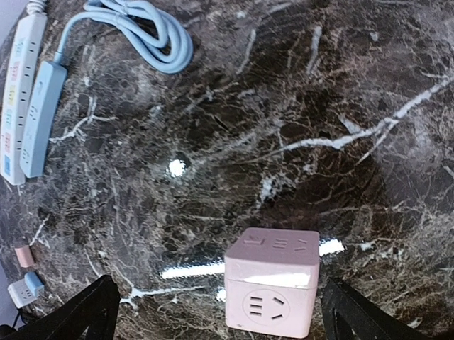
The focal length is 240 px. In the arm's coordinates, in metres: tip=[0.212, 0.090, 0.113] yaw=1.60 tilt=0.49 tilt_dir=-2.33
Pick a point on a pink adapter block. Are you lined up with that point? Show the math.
Pink adapter block: pixel (272, 263)
Going straight down, the gripper lands at: (261, 233)
Error right in the image ≈ 0.014 m
Error up in the image ≈ -0.006 m
Image right, in the arm's axes = (cos(yaw), sin(yaw)) = (cos(1.60), sin(1.60)) = (-0.029, 1.000)
Image up, in the arm's axes = (-sin(yaw), cos(yaw)) = (-1.000, -0.029)
Move = error right × image right + error up × image up = 0.014 × (-0.029, 1.000) + (-0.006) × (-1.000, -0.029) = (0.006, 0.014) m
New position = tip + move = (0.212, 0.090) + (0.006, 0.014) = (0.218, 0.104) m
Distance to move = √(0.006² + 0.014²) = 0.015 m
Lined up (within 0.02 m)? 0.015 < 0.02, so yes
